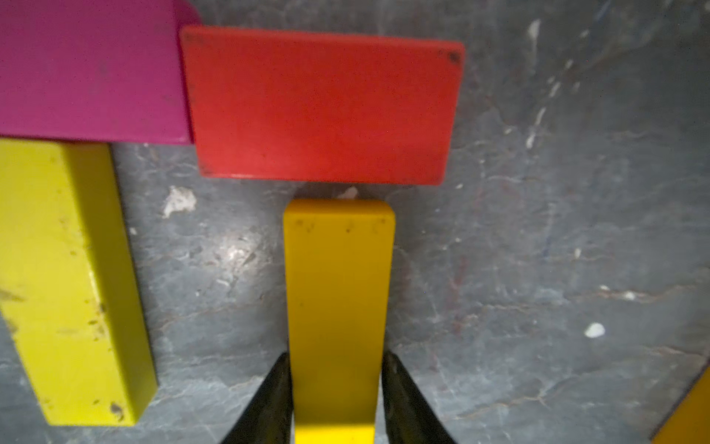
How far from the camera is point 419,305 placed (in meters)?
0.092

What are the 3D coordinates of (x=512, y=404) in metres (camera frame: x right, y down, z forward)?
(0.074, 0.076, 0.111)

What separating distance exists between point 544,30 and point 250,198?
9.2cm

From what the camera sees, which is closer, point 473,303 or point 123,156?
point 123,156

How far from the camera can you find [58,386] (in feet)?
0.260

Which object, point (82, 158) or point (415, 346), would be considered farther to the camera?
point (415, 346)

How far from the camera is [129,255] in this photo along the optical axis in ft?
0.261

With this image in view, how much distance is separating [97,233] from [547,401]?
0.179m

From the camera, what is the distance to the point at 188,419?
0.347ft

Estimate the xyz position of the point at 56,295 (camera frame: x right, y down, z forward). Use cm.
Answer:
(-8.0, 1.9, 6.9)

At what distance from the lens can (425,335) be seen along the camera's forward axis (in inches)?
3.80

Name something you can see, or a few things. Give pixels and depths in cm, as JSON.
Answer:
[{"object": "amber bar", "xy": [338, 291], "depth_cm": 7.3}, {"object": "red block", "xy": [323, 106], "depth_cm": 5.6}]

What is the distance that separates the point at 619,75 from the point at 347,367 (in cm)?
11.4

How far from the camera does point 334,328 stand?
76mm

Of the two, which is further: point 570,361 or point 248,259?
point 570,361

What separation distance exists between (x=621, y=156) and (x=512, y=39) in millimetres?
51

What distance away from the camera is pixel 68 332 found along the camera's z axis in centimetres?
7.3

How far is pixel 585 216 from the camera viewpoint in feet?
0.273
